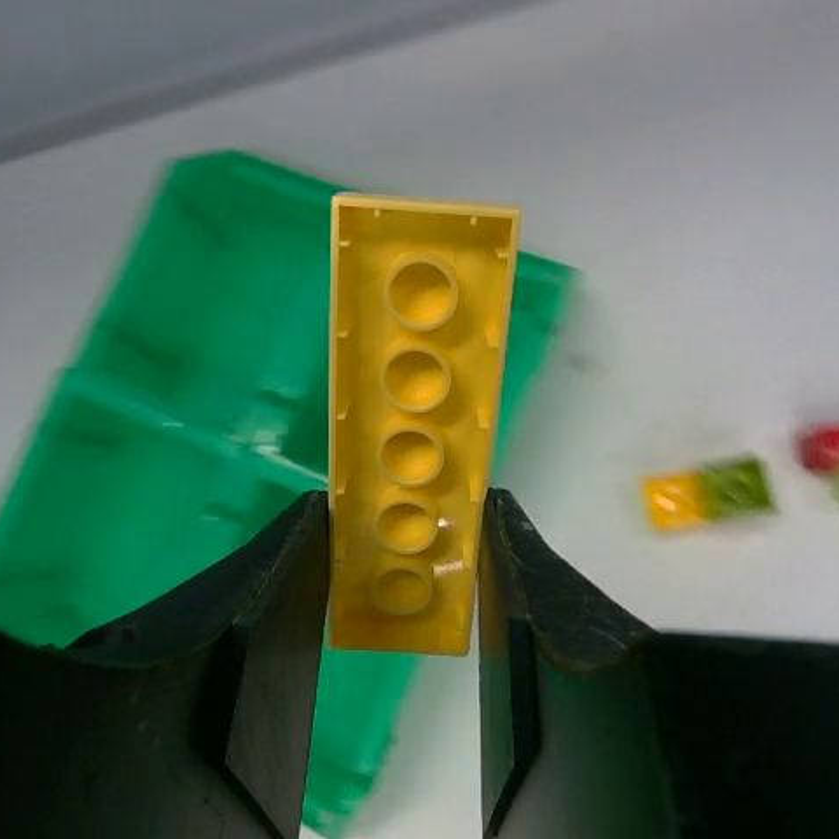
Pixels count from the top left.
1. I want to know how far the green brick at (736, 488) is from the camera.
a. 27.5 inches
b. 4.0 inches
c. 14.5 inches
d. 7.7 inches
c. 14.5 inches
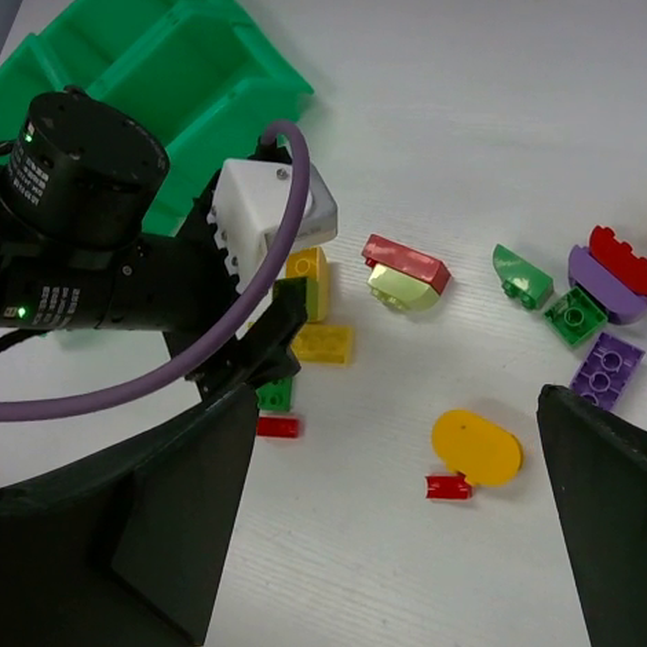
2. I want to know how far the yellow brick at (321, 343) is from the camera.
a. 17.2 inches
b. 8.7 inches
a. 17.2 inches
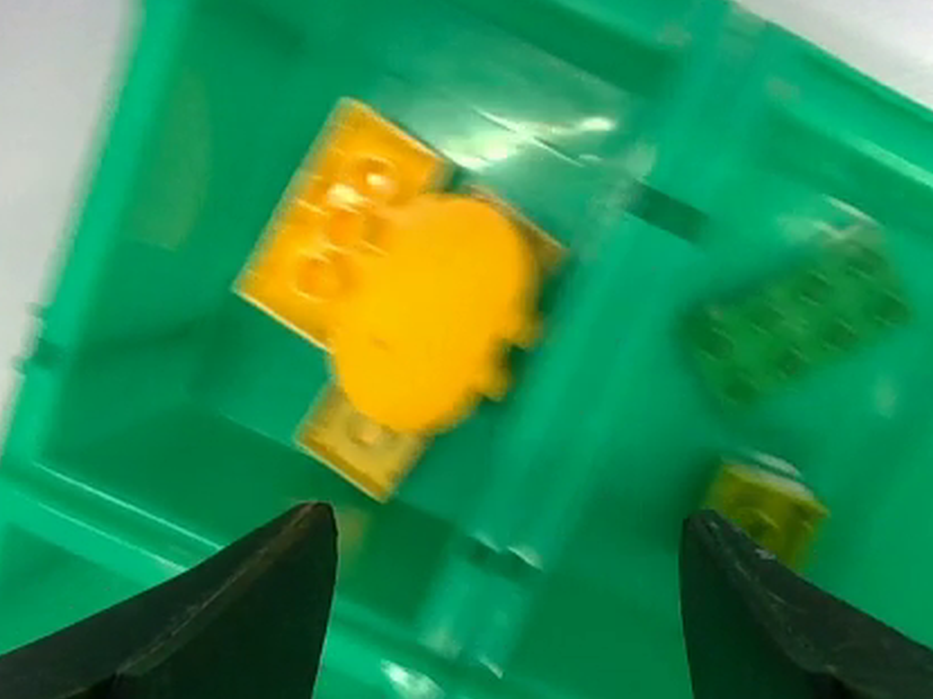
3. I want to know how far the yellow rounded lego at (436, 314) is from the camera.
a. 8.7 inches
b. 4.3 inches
a. 8.7 inches
